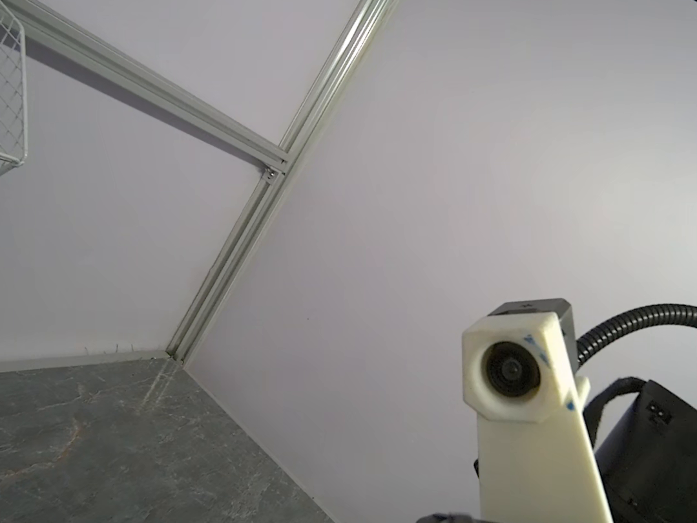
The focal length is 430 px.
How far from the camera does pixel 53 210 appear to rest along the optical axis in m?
0.629

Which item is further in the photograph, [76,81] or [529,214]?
[529,214]

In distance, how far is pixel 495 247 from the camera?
2.213 ft

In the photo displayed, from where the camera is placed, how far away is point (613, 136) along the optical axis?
0.615 metres

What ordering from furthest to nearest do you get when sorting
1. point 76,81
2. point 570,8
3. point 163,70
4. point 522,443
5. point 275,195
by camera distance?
point 275,195, point 570,8, point 163,70, point 76,81, point 522,443

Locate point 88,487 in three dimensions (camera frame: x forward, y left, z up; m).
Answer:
(0.539, 0.283, -0.239)

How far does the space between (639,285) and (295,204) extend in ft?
1.962

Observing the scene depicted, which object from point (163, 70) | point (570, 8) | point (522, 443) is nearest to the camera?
point (522, 443)

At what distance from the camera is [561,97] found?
2.155 feet

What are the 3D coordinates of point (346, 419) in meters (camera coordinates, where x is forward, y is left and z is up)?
(0.748, -0.002, -0.255)

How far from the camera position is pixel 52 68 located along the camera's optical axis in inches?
21.74

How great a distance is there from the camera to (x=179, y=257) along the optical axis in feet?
2.659

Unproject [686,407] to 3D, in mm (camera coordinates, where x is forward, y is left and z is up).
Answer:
(167, -153, -61)

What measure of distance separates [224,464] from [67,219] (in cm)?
36.9

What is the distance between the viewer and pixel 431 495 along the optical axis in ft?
2.191

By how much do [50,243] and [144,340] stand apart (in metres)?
0.250

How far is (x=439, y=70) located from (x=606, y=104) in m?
0.280

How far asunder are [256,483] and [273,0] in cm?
65.3

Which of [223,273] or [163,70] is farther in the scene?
[223,273]

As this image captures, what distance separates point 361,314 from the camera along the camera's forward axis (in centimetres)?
76.1

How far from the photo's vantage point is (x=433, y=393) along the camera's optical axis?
68.9 cm

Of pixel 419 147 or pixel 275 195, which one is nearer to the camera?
pixel 419 147

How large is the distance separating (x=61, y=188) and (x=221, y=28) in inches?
10.85
